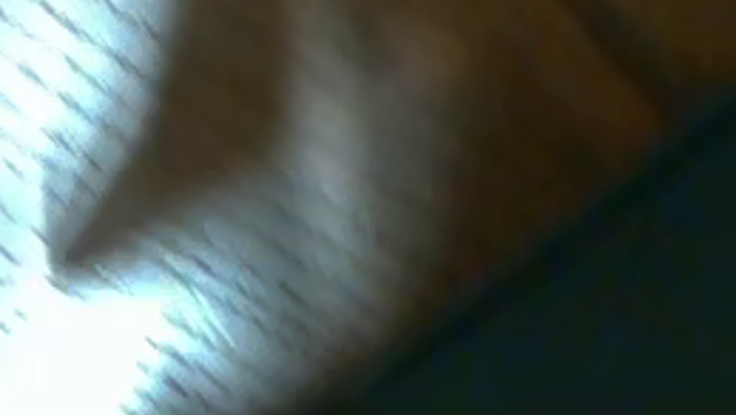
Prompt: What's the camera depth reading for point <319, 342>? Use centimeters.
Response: 11.5

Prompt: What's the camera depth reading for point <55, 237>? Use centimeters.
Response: 11.2

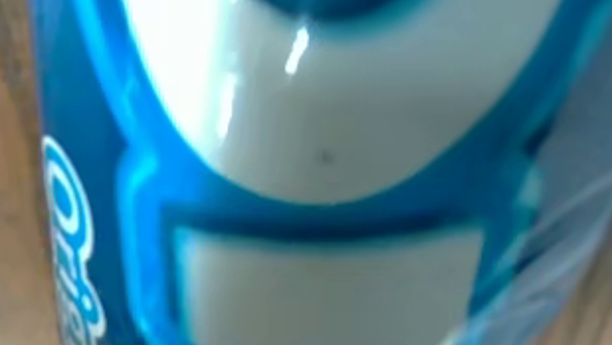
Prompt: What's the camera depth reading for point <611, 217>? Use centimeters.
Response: 10.4

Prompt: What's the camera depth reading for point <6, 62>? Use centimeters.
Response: 6.5

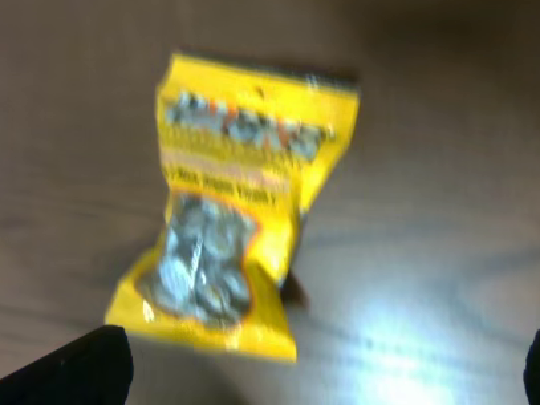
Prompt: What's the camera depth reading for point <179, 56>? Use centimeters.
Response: 25.7

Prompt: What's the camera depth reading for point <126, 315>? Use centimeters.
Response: 25.2

